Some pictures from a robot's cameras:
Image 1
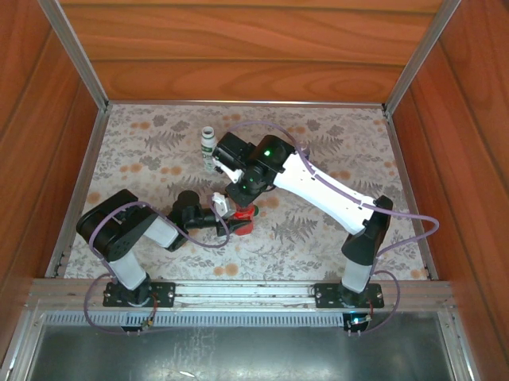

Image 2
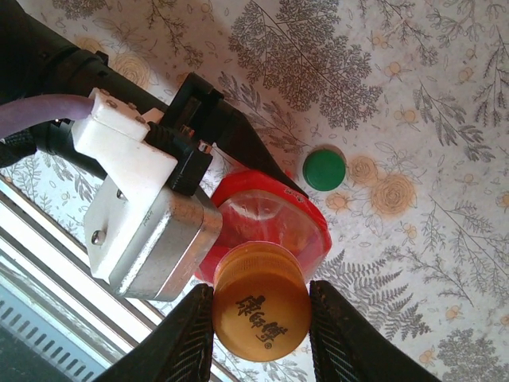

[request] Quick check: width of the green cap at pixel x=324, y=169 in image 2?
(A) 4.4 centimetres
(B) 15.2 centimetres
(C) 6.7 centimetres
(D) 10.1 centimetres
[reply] A
